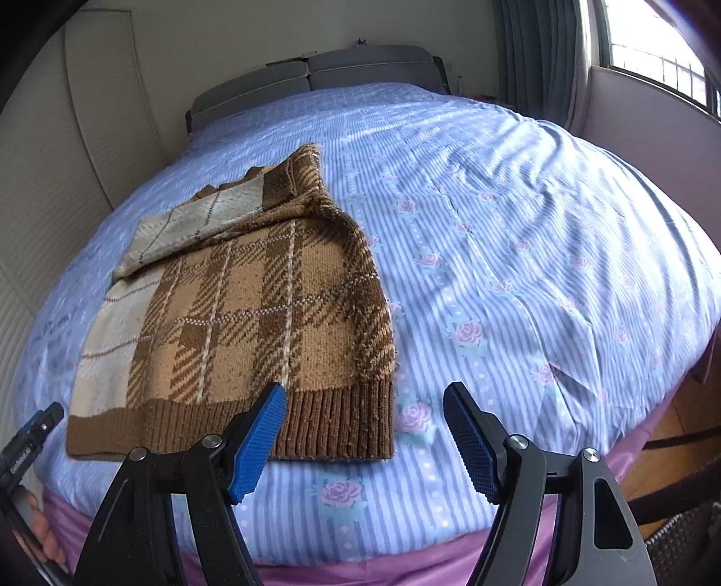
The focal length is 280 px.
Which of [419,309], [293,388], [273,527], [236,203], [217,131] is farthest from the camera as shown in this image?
[217,131]

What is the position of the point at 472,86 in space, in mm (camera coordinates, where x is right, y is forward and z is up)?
(897, 1610, 1856)

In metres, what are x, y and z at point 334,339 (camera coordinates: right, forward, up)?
(-0.021, 0.194, -0.021)

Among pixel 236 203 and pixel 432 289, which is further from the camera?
pixel 236 203

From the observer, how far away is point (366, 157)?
0.408 meters

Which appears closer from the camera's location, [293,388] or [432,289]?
[293,388]

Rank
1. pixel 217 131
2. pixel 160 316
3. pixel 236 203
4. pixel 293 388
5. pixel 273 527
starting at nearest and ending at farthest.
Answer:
pixel 273 527, pixel 293 388, pixel 160 316, pixel 236 203, pixel 217 131

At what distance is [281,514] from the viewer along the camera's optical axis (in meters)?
0.116

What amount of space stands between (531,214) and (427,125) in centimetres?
40.1

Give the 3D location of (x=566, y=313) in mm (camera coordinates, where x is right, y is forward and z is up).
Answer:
(167, 185, -3)

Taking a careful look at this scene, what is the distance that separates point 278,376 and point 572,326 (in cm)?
22.8

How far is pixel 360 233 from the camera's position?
24.5cm

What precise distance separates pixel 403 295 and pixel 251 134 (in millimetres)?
1005

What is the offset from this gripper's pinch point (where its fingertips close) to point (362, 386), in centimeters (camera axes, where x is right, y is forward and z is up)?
(-0.2, 3.3, -1.0)

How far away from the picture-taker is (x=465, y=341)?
0.610ft

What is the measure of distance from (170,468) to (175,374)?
160 millimetres

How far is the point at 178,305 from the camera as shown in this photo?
0.244 meters

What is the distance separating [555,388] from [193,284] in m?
0.351

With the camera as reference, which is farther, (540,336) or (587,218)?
(587,218)

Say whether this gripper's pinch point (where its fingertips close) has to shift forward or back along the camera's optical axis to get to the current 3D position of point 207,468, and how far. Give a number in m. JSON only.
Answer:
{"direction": "back", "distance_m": 0.072}

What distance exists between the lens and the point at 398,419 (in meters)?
0.157

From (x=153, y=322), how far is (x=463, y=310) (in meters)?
0.305

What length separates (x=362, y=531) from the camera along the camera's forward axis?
0.112 metres

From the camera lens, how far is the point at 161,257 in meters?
0.294

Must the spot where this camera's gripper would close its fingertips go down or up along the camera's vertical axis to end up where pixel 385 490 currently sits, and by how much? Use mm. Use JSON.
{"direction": "down", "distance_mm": 63}

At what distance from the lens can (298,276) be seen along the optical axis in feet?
0.787

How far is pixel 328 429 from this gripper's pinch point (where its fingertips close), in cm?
4.5
